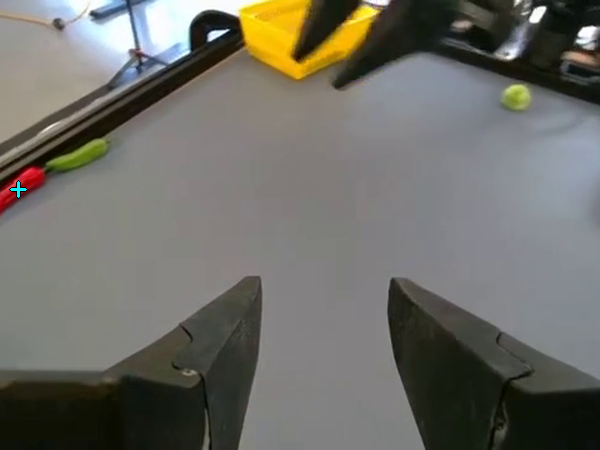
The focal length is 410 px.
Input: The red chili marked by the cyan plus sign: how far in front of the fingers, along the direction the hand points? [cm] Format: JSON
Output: {"answer_cm": 22.4}
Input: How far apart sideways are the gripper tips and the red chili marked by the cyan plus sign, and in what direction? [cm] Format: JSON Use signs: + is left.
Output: {"left_cm": 22.6}
